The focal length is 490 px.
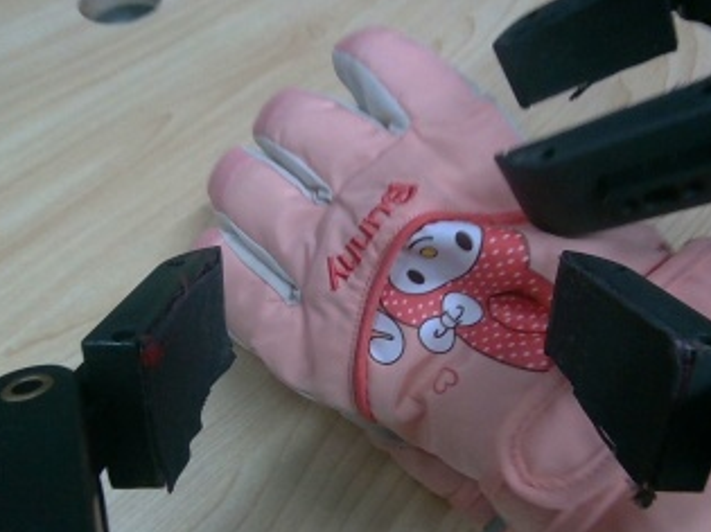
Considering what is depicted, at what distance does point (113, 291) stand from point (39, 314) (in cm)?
2.9

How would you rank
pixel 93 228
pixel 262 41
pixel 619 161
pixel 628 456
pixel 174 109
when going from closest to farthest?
pixel 628 456
pixel 619 161
pixel 93 228
pixel 174 109
pixel 262 41

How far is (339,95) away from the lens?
266mm

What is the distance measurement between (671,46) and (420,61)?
6.3 centimetres

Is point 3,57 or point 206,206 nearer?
point 206,206

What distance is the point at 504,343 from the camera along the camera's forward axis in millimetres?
102

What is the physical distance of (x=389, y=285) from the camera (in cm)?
11.1

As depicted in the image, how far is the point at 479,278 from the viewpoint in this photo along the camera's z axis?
10.4 cm

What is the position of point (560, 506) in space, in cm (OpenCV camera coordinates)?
(3.9, 4.6, 9.4)

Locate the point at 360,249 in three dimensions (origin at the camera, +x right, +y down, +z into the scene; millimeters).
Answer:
(1, -4, 113)

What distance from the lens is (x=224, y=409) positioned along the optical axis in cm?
17.7

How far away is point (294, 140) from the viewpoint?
0.473 ft

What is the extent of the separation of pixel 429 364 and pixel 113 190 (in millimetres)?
182

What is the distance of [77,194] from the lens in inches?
8.74

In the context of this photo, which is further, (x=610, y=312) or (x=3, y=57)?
(x=3, y=57)

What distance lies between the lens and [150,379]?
6.5 centimetres

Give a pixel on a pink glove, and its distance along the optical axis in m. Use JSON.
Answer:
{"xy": [396, 291], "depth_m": 0.111}

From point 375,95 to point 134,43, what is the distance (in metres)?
0.208
